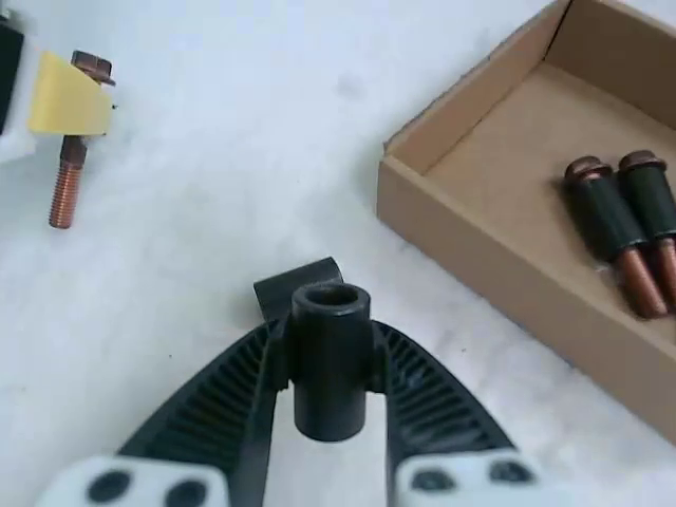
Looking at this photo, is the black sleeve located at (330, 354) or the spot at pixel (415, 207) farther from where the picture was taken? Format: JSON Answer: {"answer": "spot at pixel (415, 207)"}
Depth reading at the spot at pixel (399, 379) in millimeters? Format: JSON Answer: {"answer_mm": 102}
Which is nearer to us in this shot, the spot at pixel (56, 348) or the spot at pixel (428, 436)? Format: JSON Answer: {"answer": "spot at pixel (428, 436)"}
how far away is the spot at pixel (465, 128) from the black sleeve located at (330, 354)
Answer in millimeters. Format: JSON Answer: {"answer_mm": 160}
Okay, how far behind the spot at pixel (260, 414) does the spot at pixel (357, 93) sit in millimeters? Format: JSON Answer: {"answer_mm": 164}
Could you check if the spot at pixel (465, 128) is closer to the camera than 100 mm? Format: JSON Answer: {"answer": false}
